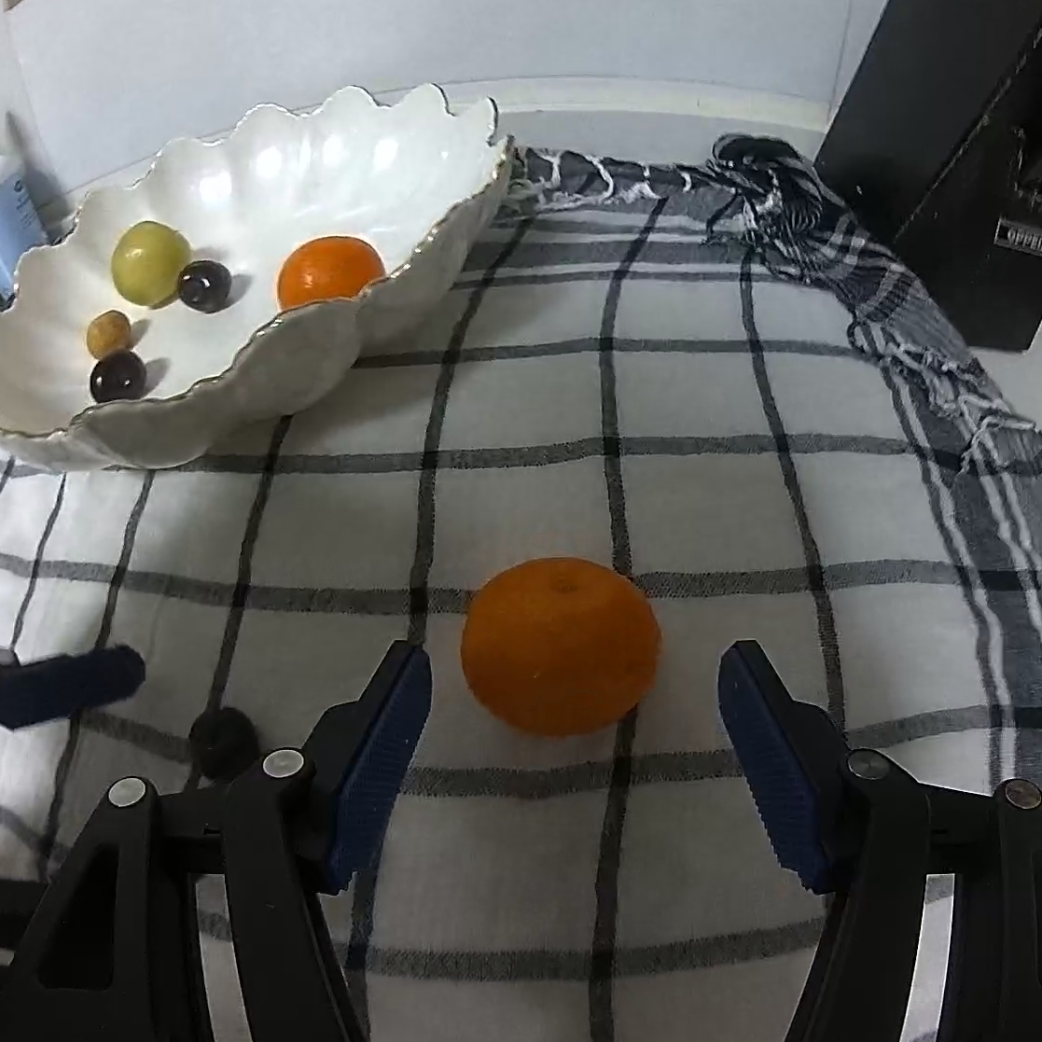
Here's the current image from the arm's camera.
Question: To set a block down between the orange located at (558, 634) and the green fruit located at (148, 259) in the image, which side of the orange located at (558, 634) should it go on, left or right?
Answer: left

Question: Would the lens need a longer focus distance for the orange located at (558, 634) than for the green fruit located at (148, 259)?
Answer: no

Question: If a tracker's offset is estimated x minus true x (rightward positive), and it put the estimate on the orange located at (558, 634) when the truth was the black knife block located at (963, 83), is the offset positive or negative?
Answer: negative

